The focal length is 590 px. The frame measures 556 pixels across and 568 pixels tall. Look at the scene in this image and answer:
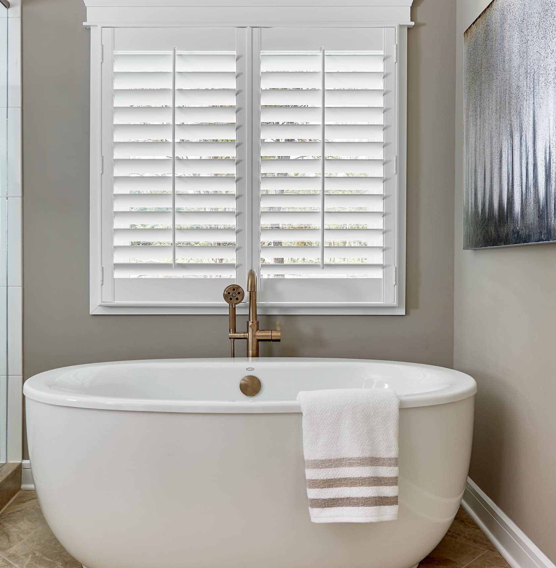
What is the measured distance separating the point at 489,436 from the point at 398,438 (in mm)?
773

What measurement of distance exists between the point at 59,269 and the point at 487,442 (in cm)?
186

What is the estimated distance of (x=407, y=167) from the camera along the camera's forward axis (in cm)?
257

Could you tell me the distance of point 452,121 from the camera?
2.58 metres

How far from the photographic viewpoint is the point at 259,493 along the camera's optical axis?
157 cm

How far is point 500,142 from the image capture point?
2053mm

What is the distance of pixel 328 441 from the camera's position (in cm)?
154

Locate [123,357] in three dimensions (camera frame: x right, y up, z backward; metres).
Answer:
(-0.67, -0.32, -2.54)

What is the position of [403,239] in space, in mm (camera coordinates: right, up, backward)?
(535, 188, -2557)

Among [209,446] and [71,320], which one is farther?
[71,320]

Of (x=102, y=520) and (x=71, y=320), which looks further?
(x=71, y=320)

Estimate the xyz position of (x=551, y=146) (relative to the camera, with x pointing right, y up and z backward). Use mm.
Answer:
(762, 385, -1694)

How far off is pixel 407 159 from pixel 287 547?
1.67m

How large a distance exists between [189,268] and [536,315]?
1348mm

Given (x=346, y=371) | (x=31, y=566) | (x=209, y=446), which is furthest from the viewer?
(x=346, y=371)

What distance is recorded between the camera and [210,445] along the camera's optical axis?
1558mm

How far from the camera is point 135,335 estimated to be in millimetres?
2537

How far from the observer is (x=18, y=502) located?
238cm

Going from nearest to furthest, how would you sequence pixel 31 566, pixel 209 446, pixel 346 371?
pixel 209 446 → pixel 31 566 → pixel 346 371

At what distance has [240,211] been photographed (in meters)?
2.50

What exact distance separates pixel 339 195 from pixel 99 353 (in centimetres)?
124

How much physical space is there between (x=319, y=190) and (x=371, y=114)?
1.26 feet
